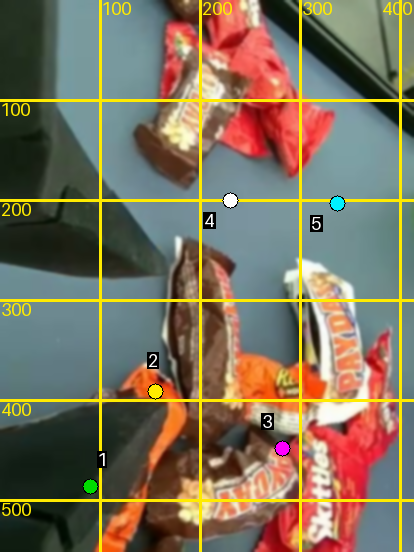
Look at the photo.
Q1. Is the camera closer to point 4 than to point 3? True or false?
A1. False

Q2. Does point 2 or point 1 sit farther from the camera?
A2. Point 2

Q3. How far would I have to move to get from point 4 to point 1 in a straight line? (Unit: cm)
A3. About 22.0 centimetres

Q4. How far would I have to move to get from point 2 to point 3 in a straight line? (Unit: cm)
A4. About 8.4 centimetres

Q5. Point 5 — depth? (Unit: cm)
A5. About 34.7 centimetres

